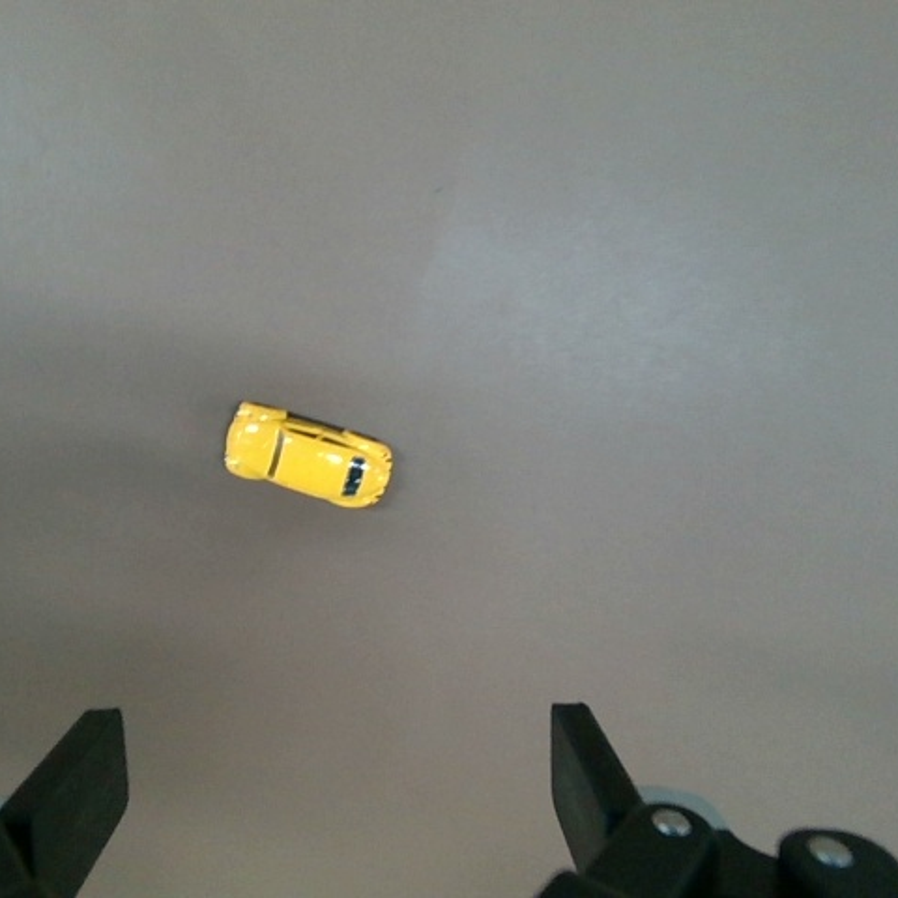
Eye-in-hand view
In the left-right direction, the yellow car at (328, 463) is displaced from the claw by 2 cm to the left.
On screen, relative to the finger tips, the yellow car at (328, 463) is higher.
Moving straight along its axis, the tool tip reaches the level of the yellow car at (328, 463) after 27 cm.
